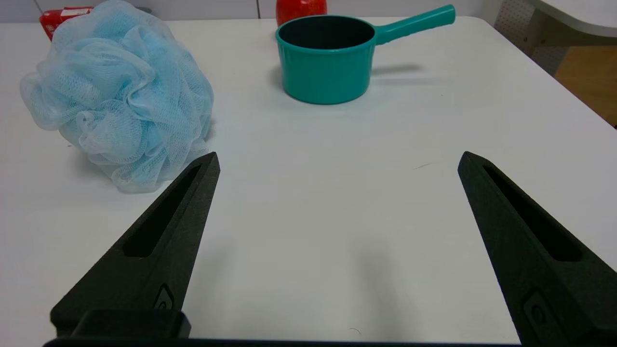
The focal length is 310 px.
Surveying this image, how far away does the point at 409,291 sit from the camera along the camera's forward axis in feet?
0.627

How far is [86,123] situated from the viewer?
0.704ft

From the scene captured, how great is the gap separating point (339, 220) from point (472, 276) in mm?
94

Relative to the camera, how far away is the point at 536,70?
0.404 meters

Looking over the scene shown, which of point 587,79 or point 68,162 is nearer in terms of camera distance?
point 68,162

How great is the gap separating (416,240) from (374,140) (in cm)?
11.5

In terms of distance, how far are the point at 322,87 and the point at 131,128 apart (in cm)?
18.9

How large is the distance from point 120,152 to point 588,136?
0.417 meters

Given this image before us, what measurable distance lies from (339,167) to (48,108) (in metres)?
0.215

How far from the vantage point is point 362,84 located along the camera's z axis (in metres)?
0.353

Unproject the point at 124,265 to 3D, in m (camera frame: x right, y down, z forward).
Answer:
(-0.042, 0.020, 0.070)

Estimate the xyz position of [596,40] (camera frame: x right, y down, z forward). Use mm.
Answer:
(633, -300, 690)

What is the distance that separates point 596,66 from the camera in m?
2.103

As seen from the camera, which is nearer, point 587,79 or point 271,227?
point 271,227

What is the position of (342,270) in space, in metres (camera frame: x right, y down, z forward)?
(0.020, 0.061, 0.202)

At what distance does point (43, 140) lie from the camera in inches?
12.34

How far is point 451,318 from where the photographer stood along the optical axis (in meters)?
0.178

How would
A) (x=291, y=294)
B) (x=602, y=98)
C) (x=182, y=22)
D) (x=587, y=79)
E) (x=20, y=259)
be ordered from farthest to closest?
1. (x=587, y=79)
2. (x=602, y=98)
3. (x=182, y=22)
4. (x=20, y=259)
5. (x=291, y=294)

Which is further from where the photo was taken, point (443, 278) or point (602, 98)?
point (602, 98)

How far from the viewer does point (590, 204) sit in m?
0.239

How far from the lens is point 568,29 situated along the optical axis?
72.0cm

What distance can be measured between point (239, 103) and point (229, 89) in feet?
0.120

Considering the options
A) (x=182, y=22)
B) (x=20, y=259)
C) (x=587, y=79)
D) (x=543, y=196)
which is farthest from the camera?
(x=587, y=79)
